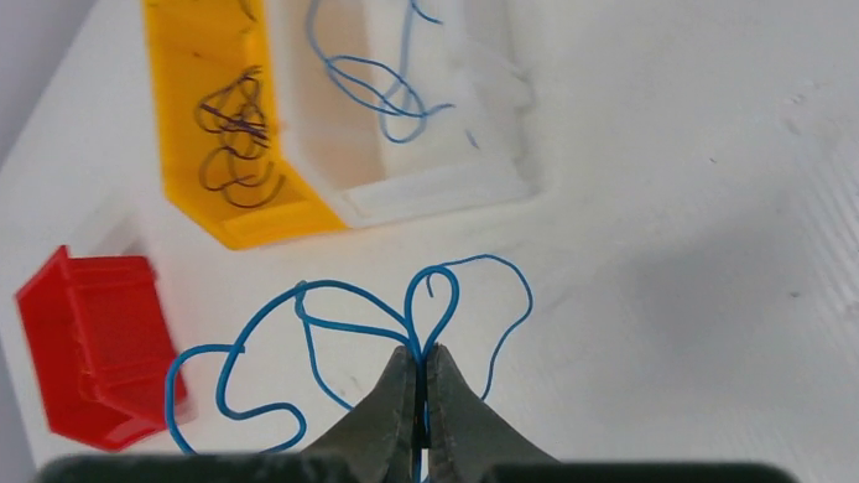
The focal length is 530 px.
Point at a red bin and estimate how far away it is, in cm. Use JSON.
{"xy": [89, 306], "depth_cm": 46.2}
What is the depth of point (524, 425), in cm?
31.6
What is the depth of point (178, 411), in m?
0.517
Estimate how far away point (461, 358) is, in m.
0.336
